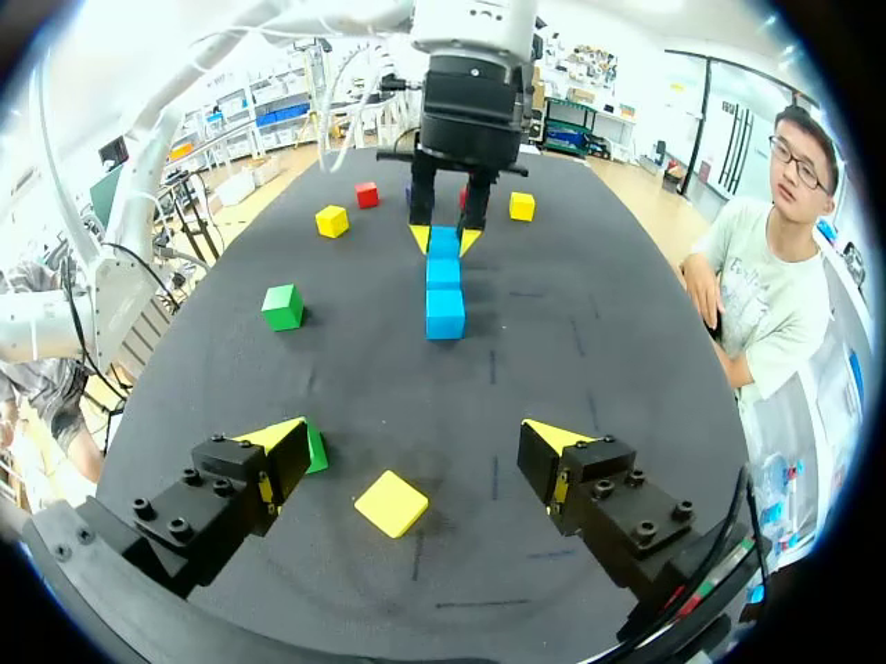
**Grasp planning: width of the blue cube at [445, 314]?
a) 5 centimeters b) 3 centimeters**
b

